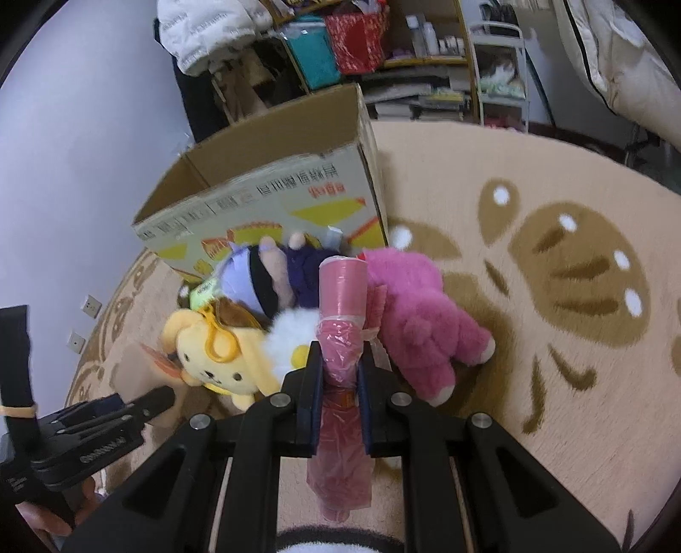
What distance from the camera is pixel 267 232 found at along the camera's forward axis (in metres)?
0.207

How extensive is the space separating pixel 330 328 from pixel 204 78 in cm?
120.0

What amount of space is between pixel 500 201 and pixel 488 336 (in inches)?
6.04

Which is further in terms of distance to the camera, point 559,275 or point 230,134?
point 230,134

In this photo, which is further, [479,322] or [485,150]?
[485,150]

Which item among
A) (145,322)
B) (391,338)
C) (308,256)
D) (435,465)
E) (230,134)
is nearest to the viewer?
(435,465)

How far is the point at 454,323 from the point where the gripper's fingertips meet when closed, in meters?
0.074

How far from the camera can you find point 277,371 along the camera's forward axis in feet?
0.548

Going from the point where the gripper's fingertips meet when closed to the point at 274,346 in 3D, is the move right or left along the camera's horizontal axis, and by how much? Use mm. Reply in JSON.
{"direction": "left", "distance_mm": 45}

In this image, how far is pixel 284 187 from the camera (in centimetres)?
16.6

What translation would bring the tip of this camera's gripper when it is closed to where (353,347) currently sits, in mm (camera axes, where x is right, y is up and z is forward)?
(5, 10, -24)

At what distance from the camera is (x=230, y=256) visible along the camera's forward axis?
20.4 cm

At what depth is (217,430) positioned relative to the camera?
63mm

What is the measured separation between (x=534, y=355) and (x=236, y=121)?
127.5 cm

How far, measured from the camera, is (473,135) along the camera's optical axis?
0.309 metres

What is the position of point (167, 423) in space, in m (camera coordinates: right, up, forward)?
(-0.143, -0.117, 0.159)

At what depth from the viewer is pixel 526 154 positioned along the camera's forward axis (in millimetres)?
255

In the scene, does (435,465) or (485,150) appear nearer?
(435,465)

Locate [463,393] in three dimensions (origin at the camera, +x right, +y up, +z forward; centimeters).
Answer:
(8.4, -7.6, 15.4)

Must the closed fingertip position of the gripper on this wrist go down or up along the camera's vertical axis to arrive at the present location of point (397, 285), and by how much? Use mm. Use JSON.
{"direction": "up", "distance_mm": 34}

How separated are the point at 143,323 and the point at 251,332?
260 mm

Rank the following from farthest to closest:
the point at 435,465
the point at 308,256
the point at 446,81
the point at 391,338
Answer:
the point at 446,81 → the point at 308,256 → the point at 391,338 → the point at 435,465

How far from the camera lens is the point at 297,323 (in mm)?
170

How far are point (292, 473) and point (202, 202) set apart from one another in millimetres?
218

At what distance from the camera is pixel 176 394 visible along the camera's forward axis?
6.69 inches

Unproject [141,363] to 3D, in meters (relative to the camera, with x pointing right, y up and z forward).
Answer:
(-0.159, -0.065, 0.158)

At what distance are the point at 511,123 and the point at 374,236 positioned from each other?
108.4 cm
